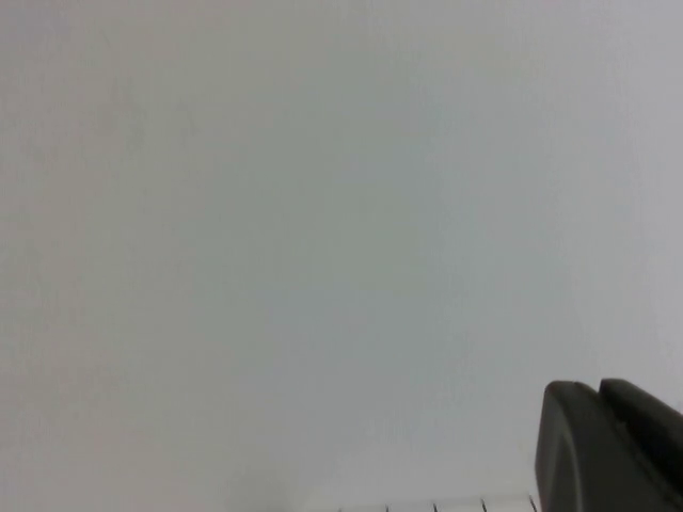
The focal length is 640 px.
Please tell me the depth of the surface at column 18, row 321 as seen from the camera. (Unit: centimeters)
The surface at column 18, row 321 sits about 50.0 cm away.
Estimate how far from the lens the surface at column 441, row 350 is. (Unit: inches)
19.6 in.
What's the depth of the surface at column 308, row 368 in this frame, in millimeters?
Roughly 504 mm from the viewpoint.
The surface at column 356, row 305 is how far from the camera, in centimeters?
Depth: 49.1 cm.
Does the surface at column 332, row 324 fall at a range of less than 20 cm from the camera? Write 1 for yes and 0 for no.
0
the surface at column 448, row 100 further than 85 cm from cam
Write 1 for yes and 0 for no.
0
